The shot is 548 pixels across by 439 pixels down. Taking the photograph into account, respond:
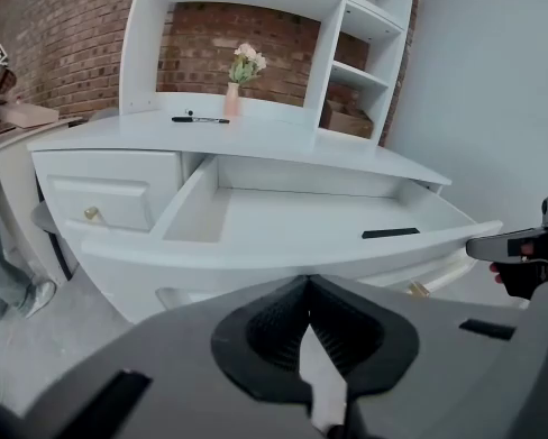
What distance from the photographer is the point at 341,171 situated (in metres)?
0.376

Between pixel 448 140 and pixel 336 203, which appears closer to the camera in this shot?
pixel 336 203

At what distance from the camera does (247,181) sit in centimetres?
37.4

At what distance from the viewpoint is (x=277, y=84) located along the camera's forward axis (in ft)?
2.185

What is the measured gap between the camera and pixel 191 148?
8.53 inches

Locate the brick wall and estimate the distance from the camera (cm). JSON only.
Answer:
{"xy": [281, 47], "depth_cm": 55.3}

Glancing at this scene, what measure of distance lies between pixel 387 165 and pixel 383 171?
5.1 cm

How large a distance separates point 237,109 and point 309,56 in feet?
1.477

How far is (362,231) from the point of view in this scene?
29.9 centimetres

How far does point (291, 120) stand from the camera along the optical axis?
70.7cm

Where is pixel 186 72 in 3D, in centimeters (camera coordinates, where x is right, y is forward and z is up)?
(-44.5, 59.7, 66.2)

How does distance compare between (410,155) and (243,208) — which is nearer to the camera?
(243,208)

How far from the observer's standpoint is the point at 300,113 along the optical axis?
690mm

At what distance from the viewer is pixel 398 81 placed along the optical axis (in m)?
0.627

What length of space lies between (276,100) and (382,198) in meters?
0.675

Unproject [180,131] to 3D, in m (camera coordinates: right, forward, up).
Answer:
(-0.178, 0.274, 0.153)

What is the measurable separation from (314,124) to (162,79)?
779mm

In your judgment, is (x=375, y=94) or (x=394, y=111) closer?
(x=375, y=94)

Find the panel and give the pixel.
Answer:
(281,257)
